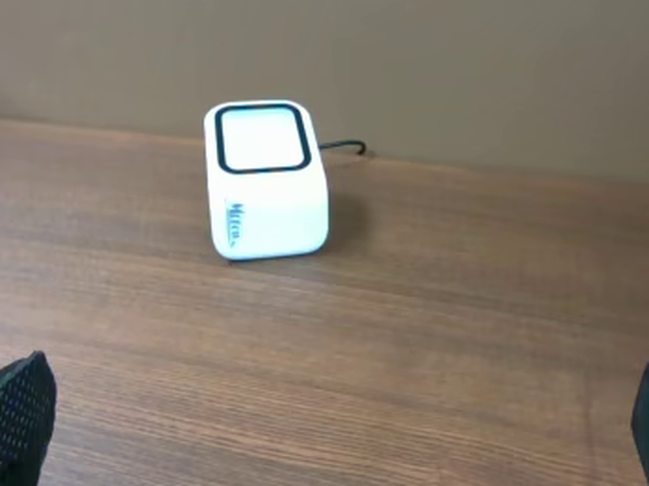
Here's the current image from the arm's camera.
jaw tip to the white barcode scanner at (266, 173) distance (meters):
0.376
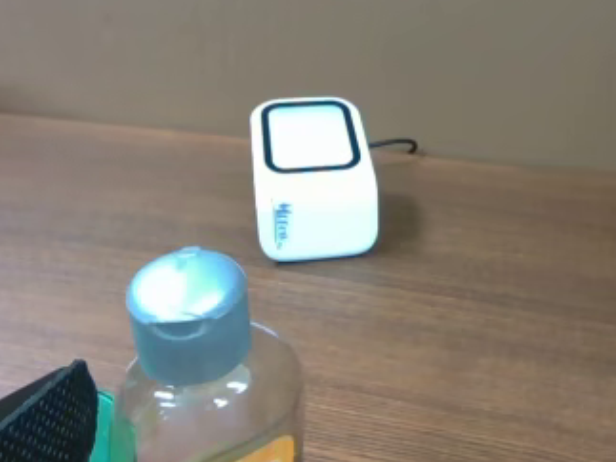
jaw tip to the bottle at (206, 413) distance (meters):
0.095
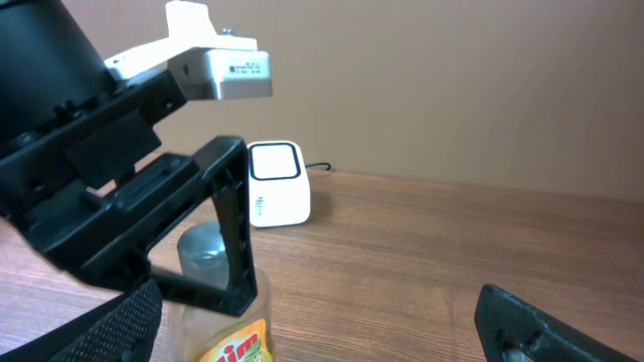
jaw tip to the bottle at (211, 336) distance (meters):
0.106
